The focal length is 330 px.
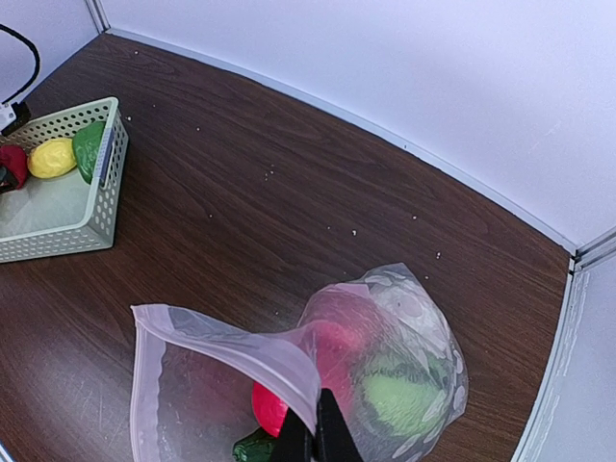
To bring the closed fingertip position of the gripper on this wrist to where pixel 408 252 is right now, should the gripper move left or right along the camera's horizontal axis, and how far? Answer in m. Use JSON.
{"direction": "right", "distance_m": 0.118}

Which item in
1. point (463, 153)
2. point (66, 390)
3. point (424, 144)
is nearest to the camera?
point (66, 390)

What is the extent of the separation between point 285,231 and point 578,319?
1.508 feet

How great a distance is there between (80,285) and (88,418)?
170 millimetres

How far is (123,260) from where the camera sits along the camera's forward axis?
1.204 feet

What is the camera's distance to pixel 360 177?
0.437 metres

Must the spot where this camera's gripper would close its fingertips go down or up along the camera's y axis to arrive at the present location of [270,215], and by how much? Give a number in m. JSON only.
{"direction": "up", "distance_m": 0.072}

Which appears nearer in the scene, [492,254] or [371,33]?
[371,33]

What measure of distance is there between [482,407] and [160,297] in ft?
1.339

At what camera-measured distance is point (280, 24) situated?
42.1 cm

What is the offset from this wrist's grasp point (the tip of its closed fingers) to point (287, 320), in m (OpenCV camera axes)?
(-0.030, 0.046, 0.261)

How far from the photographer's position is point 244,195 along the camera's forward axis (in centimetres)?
41.5

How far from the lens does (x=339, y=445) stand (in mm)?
63

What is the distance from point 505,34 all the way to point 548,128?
0.437 feet

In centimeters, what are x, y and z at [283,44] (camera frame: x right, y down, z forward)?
(-4.6, -28.7, 45.2)

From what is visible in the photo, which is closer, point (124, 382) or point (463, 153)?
point (124, 382)

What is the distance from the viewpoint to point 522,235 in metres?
0.417

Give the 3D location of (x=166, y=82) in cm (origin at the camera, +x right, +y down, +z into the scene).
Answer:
(-26.4, -26.4, 50.6)

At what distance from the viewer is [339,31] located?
15.25 inches

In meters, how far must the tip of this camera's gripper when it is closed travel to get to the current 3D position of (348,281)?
0.286

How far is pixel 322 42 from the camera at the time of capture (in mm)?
416

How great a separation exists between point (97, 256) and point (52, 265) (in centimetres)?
8.2

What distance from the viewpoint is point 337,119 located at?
0.481 meters

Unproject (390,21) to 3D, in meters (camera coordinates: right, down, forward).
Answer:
(0.096, -0.256, 0.340)

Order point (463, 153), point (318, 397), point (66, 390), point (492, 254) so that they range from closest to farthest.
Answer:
point (318, 397) → point (66, 390) → point (492, 254) → point (463, 153)

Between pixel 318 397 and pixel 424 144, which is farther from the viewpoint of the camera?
pixel 424 144

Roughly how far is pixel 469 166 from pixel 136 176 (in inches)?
19.42
